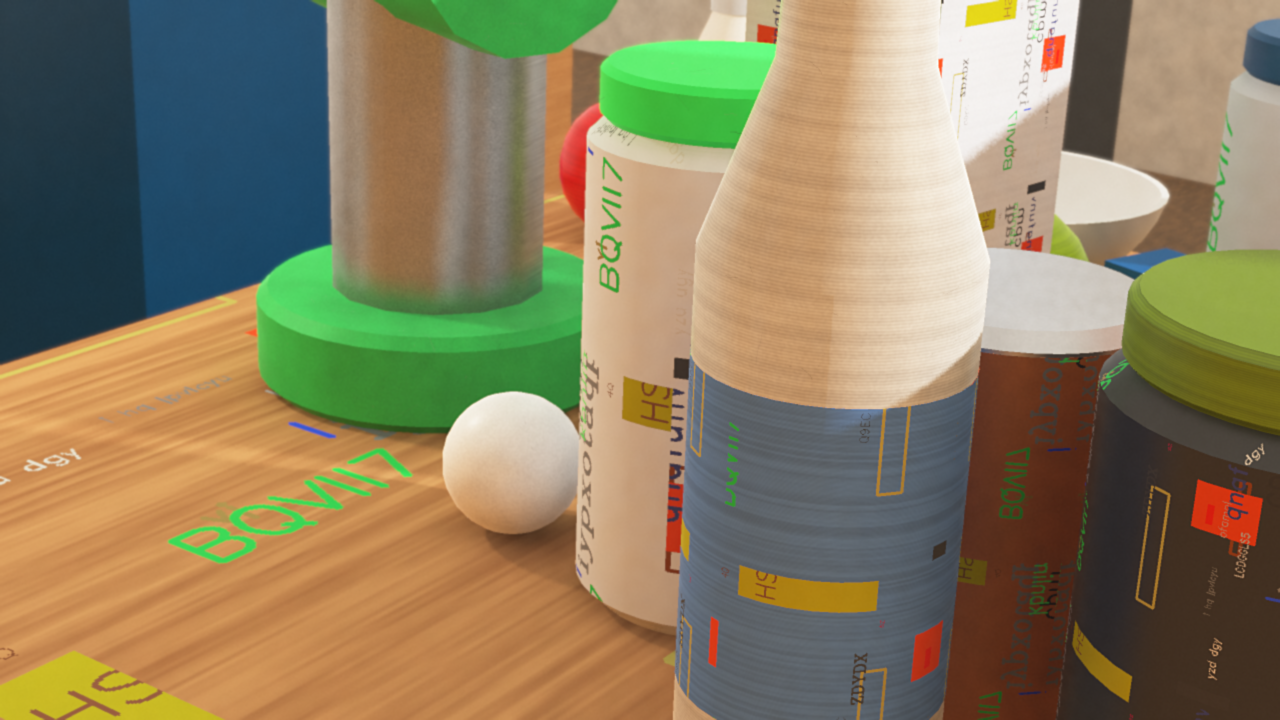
Question: Who is nearer to the camera, the ball @ [512, 462] or point [1114, 3]?
Options: the ball @ [512, 462] | point [1114, 3]
Answer: the ball @ [512, 462]

Question: Who is nearer to the camera, point [858, 128] or point [958, 590]?
Options: point [958, 590] | point [858, 128]
Answer: point [858, 128]

Question: Who is nearer to the camera, point [1242, 14] or point [791, 315]?
Options: point [1242, 14] | point [791, 315]
Answer: point [791, 315]

Question: From this vantage point, how far off is point [908, 329]?
Options: 139 mm | 225 mm | 363 mm | 86 mm
Answer: 363 mm

Question: What's the distance from my viewpoint to point [874, 401]?
Options: 729 mm | 367 mm
Answer: 367 mm

Question: How much distance lies between point [908, 329] and the ball @ [512, 462], point to point?
Options: 148 mm | 211 mm | 104 mm
Answer: 211 mm

